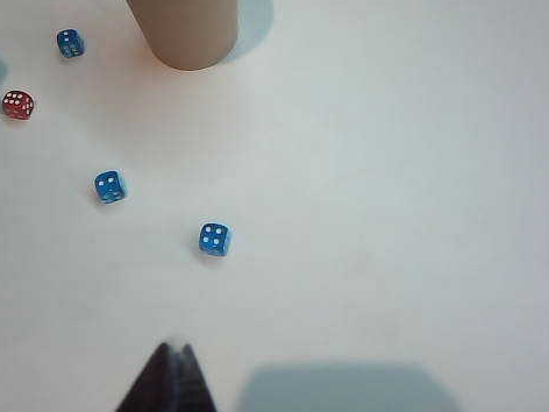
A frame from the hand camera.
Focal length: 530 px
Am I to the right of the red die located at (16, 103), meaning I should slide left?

Yes

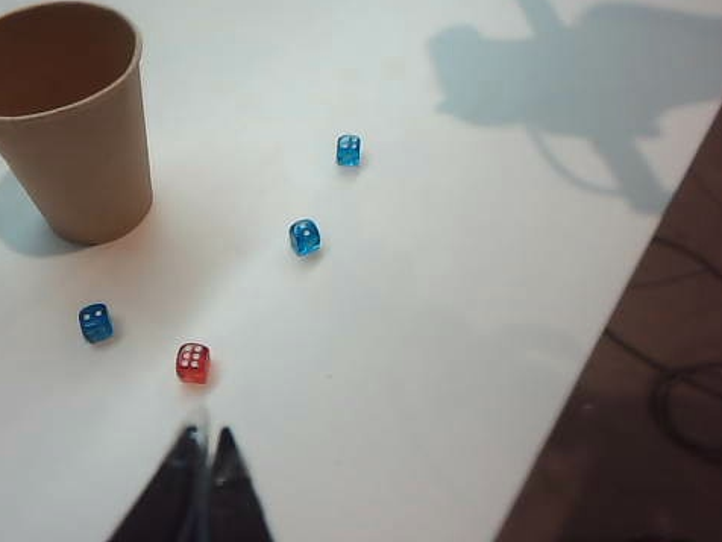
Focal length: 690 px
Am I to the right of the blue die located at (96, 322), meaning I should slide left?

Yes

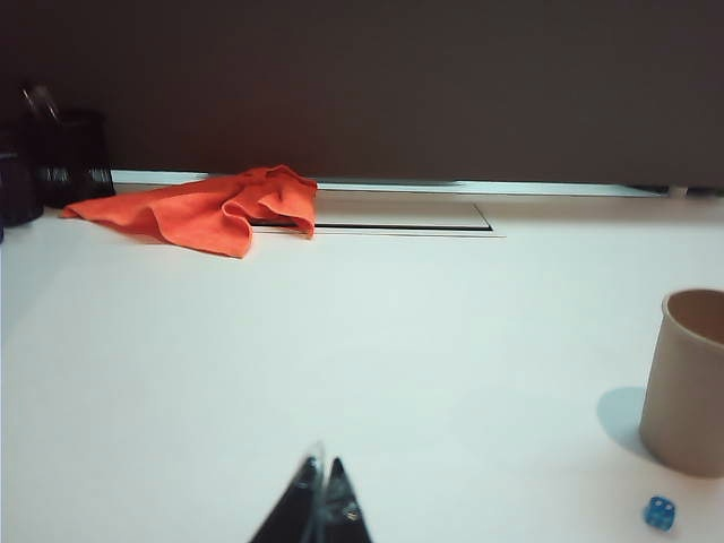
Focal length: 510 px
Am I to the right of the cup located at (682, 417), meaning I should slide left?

No

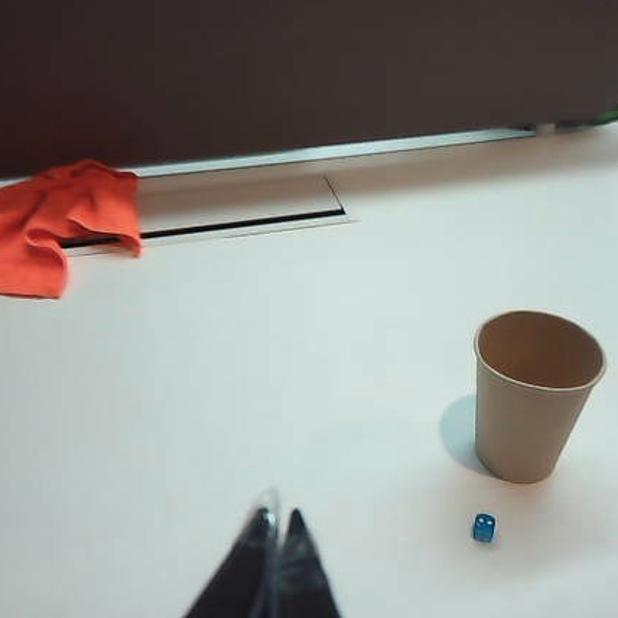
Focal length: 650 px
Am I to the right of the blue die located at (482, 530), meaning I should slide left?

No

